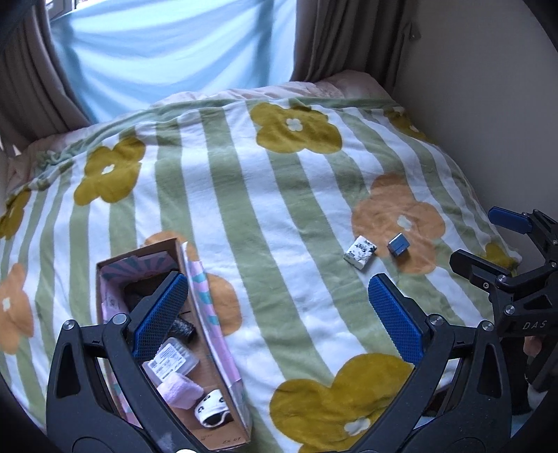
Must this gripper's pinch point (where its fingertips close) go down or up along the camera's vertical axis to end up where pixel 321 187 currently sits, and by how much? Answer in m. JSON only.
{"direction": "up", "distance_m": 0.097}

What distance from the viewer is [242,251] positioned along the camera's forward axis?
0.407m

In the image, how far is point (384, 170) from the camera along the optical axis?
1.643 ft

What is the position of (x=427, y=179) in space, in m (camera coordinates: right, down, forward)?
(0.431, -0.101, 0.513)

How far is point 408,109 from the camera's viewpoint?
820 mm

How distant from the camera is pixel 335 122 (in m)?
0.592

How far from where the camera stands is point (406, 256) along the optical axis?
40.9 centimetres

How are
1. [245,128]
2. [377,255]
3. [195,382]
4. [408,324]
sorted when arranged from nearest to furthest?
[408,324] < [195,382] < [377,255] < [245,128]

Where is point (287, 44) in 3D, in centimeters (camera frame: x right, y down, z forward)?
(4.0, -76.1, 74.1)

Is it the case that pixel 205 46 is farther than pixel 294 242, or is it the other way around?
pixel 205 46

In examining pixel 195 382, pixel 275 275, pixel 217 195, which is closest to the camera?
pixel 195 382

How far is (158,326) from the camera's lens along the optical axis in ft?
0.247

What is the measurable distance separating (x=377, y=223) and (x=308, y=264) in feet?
0.653

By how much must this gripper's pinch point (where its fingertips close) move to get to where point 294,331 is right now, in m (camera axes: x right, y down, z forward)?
(0.027, 0.164, 0.196)

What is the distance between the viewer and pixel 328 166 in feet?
1.635

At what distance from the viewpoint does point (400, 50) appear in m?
0.675

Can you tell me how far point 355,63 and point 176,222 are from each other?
1008mm

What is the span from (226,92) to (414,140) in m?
0.643

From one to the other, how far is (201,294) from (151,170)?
1.071ft

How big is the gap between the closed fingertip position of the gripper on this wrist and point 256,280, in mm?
262

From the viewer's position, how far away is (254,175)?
18.79 inches

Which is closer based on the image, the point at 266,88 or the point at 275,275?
the point at 275,275

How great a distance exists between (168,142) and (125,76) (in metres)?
0.545

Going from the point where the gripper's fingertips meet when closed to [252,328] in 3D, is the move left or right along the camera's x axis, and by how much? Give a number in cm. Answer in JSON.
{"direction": "left", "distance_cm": 4.5}

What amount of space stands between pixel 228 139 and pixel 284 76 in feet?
1.880

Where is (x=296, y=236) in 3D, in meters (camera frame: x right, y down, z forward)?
(0.035, 0.044, 0.433)

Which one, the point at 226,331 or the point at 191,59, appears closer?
the point at 226,331
